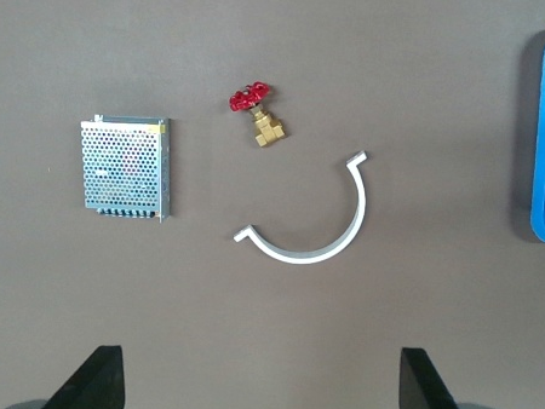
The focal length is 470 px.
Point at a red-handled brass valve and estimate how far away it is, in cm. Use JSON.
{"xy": [269, 130], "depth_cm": 57.2}
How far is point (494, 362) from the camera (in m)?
0.65
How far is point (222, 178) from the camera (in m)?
0.61
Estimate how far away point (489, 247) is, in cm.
61.5
